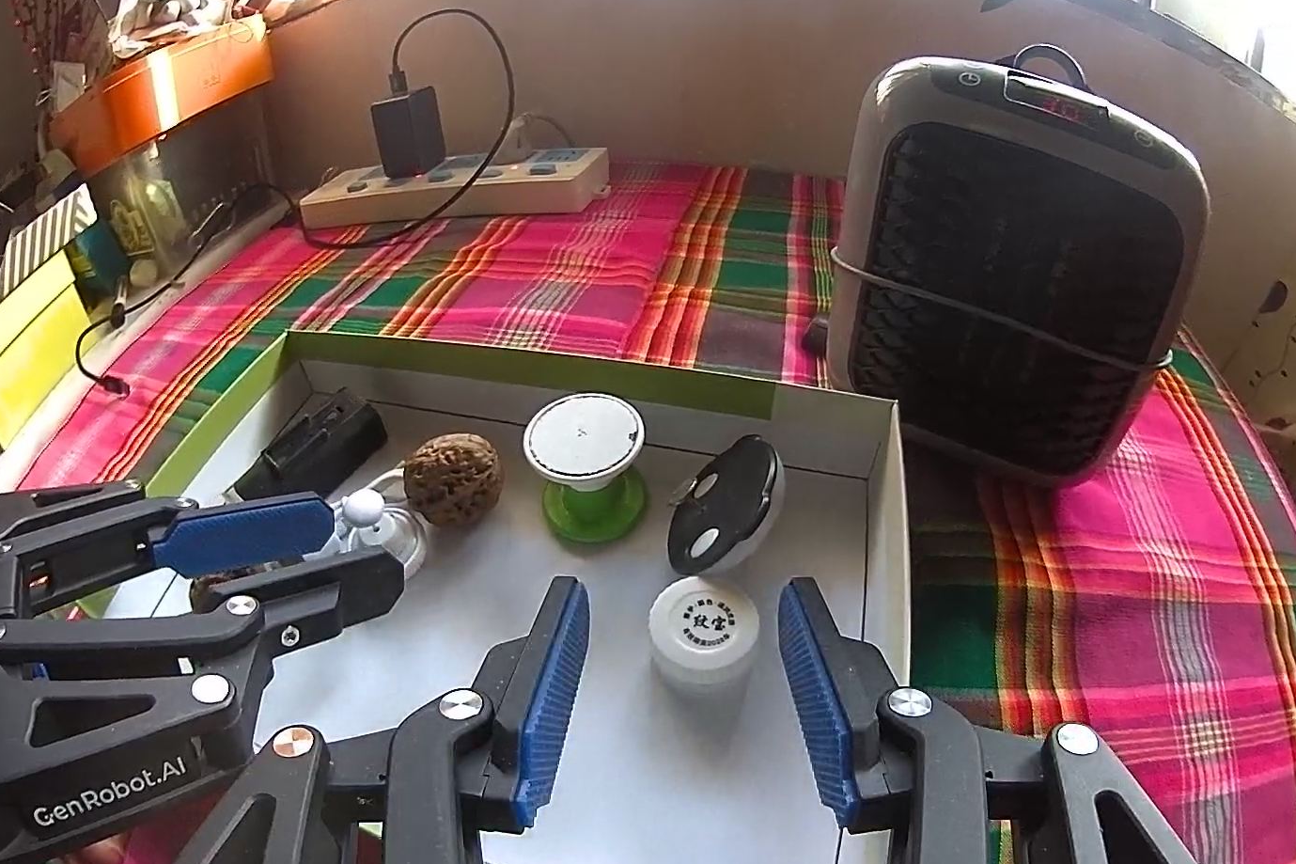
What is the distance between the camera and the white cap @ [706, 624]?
13.2 centimeters
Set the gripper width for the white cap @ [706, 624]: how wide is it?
2.5 centimeters
